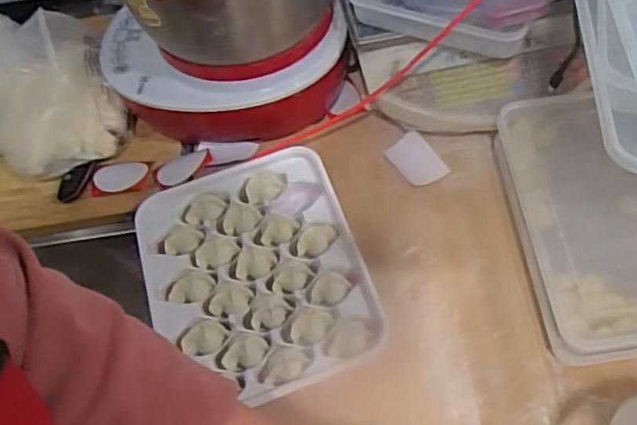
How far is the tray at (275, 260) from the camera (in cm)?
66.5
